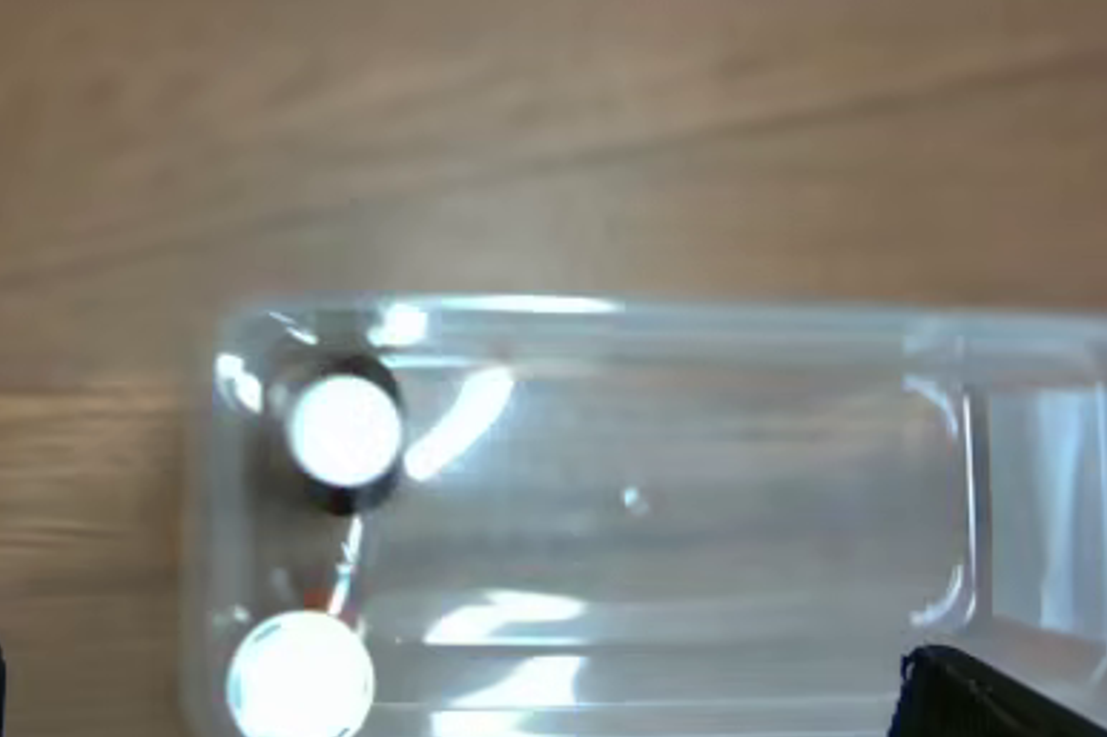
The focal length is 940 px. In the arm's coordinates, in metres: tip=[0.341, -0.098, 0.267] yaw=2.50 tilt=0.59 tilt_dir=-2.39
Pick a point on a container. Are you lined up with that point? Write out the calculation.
Container: pixel (724, 500)
Going straight down, the gripper lands at: (357, 517)
Offset right in the picture ~ 0.149 m
Offset up in the picture ~ 0.006 m
Picture right, in the arm's axes = (cos(yaw), sin(yaw)) = (cos(2.50), sin(2.50)) = (-0.801, 0.598)
Picture up, in the arm's axes = (-sin(yaw), cos(yaw)) = (-0.598, -0.801)
Move = offset right * picture right + offset up * picture up = 0.149 * (-0.801, 0.598) + 0.006 * (-0.598, -0.801) = (-0.123, 0.084) m
New position = tip + move = (0.341, -0.098) + (-0.123, 0.084) = (0.218, -0.014) m
Distance to move = sqrt((-0.123)**2 + 0.084**2) = 0.149 m
Lined up (within 0.02 m)? 0.149 >= 0.02, so no
